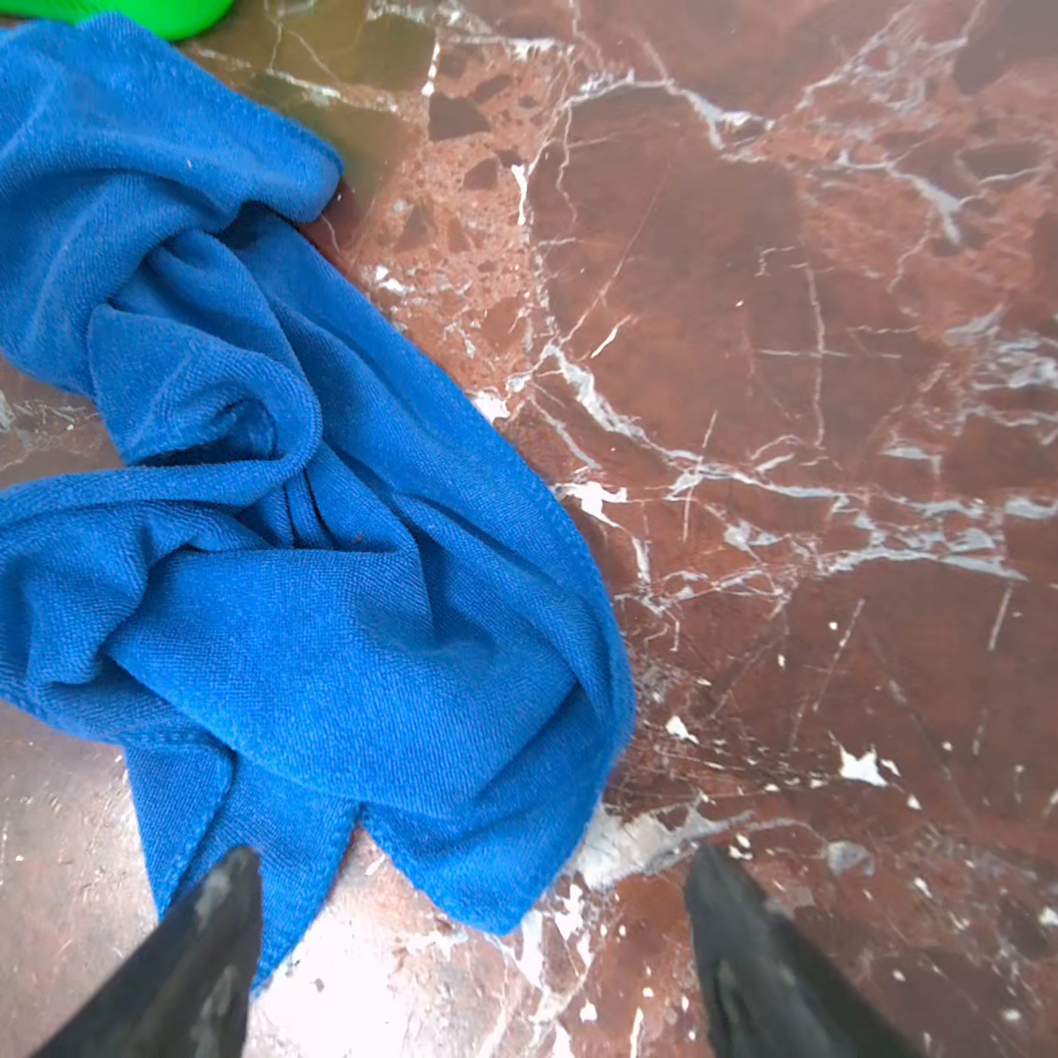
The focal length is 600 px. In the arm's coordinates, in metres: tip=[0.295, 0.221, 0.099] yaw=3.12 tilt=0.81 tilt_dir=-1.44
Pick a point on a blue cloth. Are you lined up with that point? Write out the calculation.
Blue cloth: pixel (309, 607)
Where the gripper would land if it went straight down: (505, 816)
Error right in the image ~ -0.053 m
Error up in the image ~ 0.054 m
Image right, in the arm's axes = (cos(yaw), sin(yaw)) = (cos(3.12), sin(3.12)) = (-1.000, 0.022)
Image up, in the arm's axes = (-sin(yaw), cos(yaw)) = (-0.022, -1.000)
Move = error right * image right + error up * image up = -0.053 * (-1.000, 0.022) + 0.054 * (-0.022, -1.000) = (0.052, -0.055) m
New position = tip + move = (0.295, 0.221) + (0.052, -0.055) = (0.347, 0.166) m
Length of the move = sqrt(0.052**2 + (-0.055)**2) = 0.076 m
Lined up (within 0.02 m)? 0.076 >= 0.02, so no
